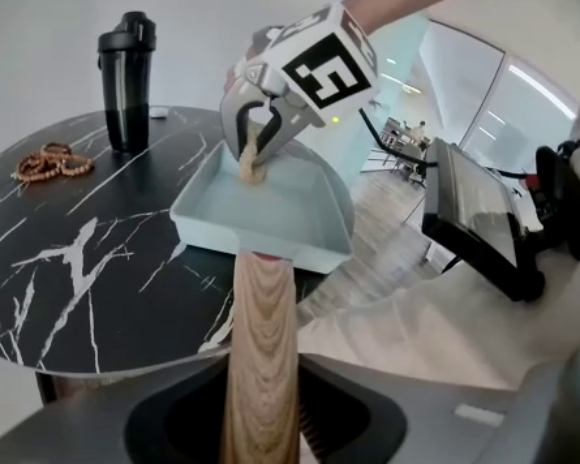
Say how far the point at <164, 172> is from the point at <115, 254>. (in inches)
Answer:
About 6.1in.
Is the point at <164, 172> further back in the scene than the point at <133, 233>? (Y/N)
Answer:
Y.
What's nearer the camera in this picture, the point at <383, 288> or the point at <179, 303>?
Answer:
The point at <179, 303>.
